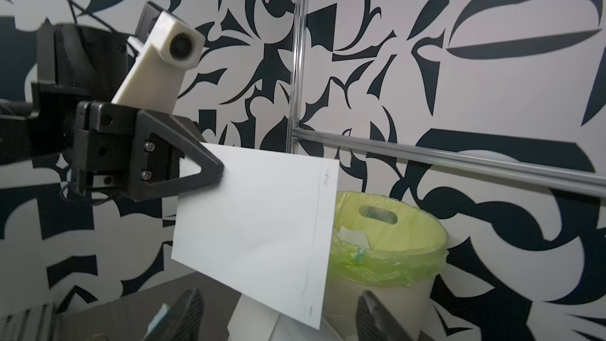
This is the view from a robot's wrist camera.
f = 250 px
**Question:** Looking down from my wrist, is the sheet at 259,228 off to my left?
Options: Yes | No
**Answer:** Yes

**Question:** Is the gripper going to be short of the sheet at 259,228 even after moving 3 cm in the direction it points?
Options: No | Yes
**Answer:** Yes

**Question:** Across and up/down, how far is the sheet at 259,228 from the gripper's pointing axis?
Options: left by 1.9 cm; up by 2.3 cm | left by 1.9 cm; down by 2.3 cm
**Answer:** left by 1.9 cm; down by 2.3 cm

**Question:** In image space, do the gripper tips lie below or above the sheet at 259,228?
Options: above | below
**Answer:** below

